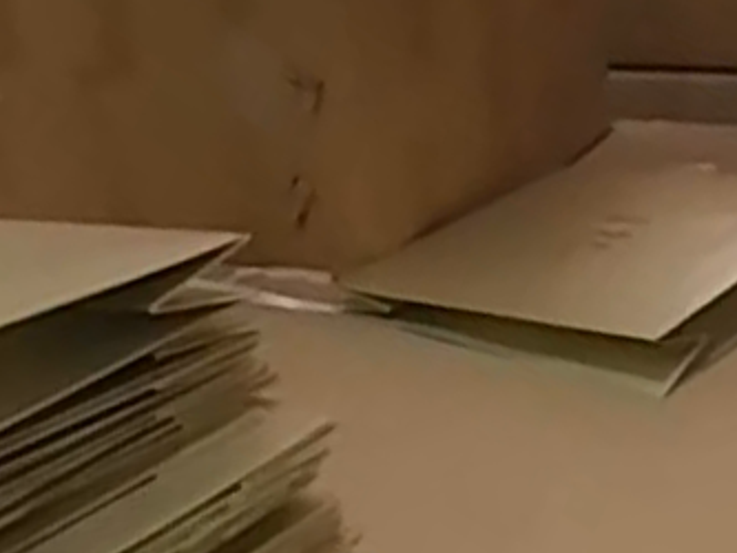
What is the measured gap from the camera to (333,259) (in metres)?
1.168

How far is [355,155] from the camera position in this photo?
3.710ft

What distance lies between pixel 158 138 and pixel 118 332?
79.1cm

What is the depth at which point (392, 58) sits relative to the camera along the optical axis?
44.01 inches

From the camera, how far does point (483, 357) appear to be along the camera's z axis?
0.888m

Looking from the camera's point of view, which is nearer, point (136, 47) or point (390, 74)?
point (390, 74)

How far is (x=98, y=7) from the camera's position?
123.7 centimetres

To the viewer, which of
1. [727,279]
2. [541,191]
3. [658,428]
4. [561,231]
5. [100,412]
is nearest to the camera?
[100,412]

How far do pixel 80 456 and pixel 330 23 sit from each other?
0.624 metres

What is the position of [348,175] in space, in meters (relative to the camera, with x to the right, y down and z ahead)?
(-0.016, -0.082, 1.138)

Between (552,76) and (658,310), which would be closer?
(658,310)

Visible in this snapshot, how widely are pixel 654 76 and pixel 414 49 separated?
60.8 cm

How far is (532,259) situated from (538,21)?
338 millimetres

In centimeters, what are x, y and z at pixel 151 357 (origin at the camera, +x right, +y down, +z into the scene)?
(-8.1, 3.0, 52.6)

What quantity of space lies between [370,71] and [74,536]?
0.661 meters

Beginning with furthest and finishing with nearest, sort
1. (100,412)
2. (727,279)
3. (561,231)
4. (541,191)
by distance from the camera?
1. (541,191)
2. (561,231)
3. (727,279)
4. (100,412)

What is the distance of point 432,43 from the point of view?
3.809 feet

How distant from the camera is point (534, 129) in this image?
4.291ft

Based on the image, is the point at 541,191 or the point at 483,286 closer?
the point at 483,286

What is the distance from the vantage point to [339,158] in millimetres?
1128

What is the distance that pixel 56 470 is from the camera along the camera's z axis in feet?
1.647

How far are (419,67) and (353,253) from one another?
0.165 metres

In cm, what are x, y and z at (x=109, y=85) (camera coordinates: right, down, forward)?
(-24.0, -17.8, 128.8)
